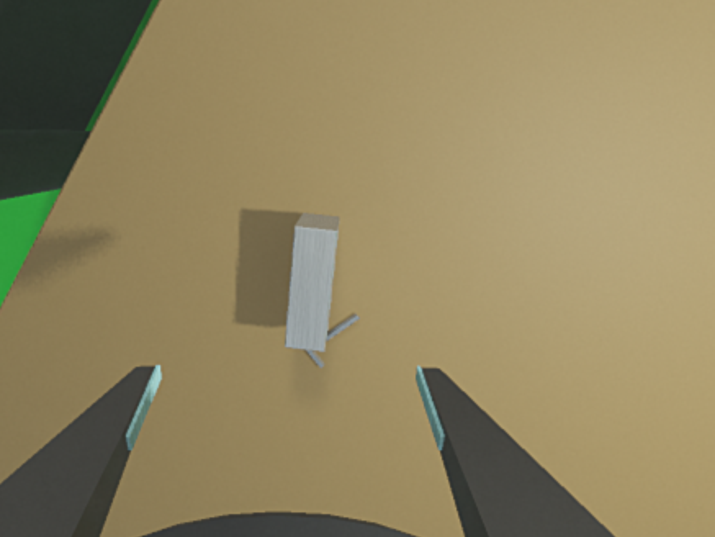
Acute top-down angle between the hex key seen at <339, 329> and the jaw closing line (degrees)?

39

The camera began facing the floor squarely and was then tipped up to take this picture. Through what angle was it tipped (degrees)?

15

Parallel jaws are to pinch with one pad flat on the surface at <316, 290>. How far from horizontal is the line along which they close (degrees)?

90

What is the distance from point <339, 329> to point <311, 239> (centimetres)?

9

